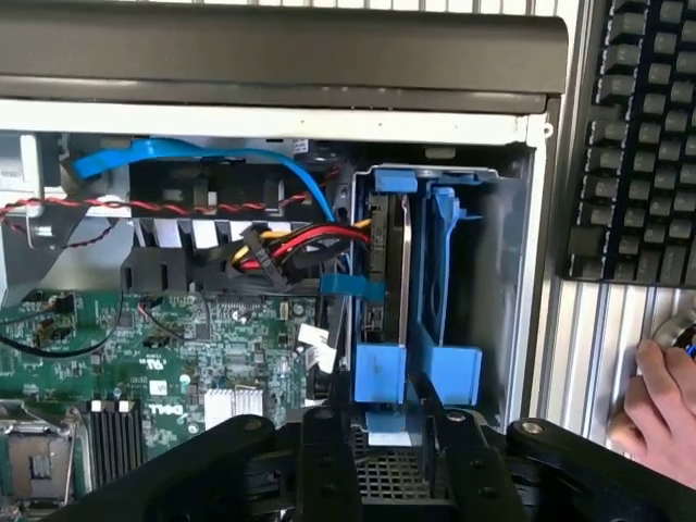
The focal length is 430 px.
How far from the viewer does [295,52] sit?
0.151 meters

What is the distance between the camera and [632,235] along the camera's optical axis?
0.992 ft

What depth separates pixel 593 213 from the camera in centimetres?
29.7

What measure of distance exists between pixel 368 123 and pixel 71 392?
32.4 centimetres

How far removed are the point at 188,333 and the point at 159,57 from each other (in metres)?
0.223

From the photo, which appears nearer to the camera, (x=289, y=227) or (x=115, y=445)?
(x=289, y=227)

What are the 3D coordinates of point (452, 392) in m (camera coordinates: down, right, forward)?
(0.056, 0.047, 0.189)

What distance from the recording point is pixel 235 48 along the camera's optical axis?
0.493ft

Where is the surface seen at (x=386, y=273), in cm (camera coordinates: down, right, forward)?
(0.3, 1.7, 18.5)

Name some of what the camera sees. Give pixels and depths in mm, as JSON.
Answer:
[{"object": "disk", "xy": [389, 277], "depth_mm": 185}, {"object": "keyboard", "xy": [642, 140], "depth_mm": 289}]

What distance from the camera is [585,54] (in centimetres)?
31.0

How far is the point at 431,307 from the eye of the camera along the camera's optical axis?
229 millimetres

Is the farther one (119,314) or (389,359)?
(119,314)

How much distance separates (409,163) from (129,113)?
0.357 feet

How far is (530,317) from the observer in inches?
6.79

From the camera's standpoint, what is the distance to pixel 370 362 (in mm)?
186

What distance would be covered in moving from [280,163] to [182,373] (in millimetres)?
199

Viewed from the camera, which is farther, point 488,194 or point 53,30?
point 488,194
